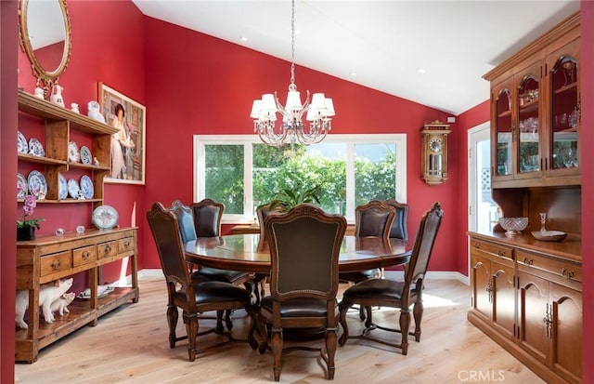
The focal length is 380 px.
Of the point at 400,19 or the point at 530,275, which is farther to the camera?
the point at 400,19

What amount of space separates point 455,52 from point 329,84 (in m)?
2.07

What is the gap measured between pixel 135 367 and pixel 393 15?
3285 mm

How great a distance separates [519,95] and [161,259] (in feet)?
9.80

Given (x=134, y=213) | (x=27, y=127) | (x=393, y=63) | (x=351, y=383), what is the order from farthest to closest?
1. (x=134, y=213)
2. (x=393, y=63)
3. (x=27, y=127)
4. (x=351, y=383)

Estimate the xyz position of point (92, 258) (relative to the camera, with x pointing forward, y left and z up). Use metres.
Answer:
(3.25, 1.77, -0.58)

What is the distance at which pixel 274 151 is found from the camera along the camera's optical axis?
5.37 m

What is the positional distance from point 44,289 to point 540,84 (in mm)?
3956

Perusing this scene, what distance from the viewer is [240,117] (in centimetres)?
531

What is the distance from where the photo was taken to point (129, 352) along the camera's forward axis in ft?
9.02

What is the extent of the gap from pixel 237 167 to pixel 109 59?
2.06 metres

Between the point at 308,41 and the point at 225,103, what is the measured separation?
5.34ft

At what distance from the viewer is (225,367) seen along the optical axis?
250 centimetres

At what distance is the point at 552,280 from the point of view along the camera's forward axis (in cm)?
225

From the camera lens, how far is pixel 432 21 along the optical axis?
9.96ft

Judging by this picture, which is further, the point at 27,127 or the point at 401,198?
the point at 401,198

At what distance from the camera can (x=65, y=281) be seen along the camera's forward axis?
3.13 meters

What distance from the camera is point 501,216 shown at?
3.35 m

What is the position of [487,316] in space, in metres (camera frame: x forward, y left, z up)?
(3.07, -1.56, -1.02)

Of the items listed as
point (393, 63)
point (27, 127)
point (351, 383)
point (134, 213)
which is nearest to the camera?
point (351, 383)

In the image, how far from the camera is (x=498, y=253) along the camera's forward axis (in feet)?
9.45

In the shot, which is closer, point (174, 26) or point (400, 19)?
point (400, 19)

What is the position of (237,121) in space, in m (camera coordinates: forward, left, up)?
(5.32, 0.85, 1.00)
